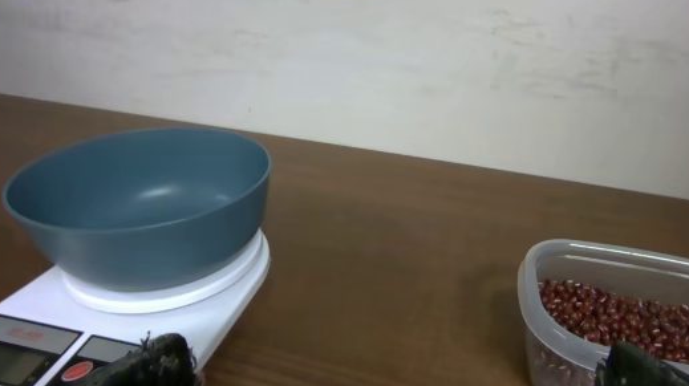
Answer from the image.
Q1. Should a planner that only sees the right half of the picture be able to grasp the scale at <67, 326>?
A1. No

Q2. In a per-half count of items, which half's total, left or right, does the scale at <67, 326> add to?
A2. Left

